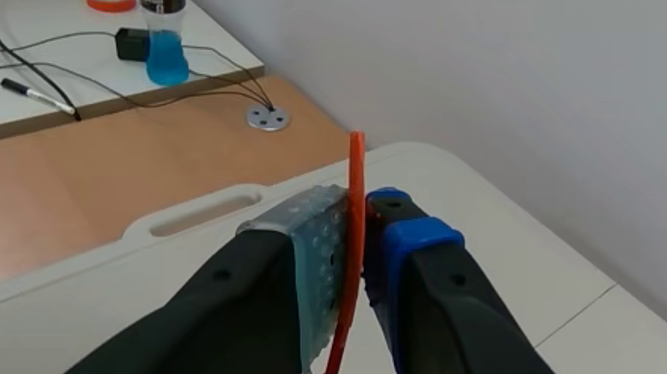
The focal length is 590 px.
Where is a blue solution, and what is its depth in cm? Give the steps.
Location: (166, 65)
Opposite edges: (168, 30), (168, 85)
Apparent span = 85 - 30 = 55 px
True span ~ 9.1 cm
Depth = focal length * true span / apparent span = 590 * 9.1 / 55 = 97.6 cm
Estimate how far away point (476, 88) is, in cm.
78.3
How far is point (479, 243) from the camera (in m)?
0.564
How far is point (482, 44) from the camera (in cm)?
75.0
